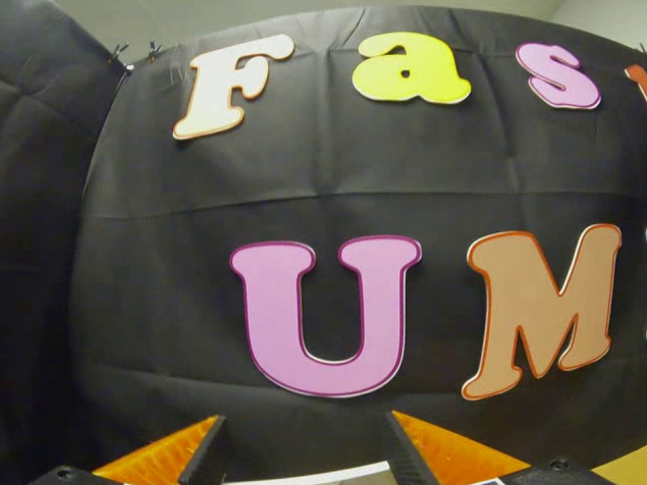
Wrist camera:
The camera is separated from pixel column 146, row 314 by 53.2 cm.
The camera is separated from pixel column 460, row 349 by 43.8 cm.
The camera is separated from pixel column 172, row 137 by 59.6 cm.
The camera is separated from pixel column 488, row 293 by 42.2 cm.
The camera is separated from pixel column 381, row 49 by 55.6 cm.
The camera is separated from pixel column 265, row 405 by 48.2 cm.
